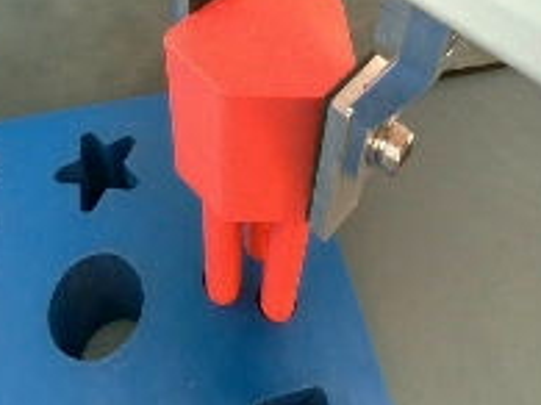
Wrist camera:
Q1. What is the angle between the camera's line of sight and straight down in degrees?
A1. 42°

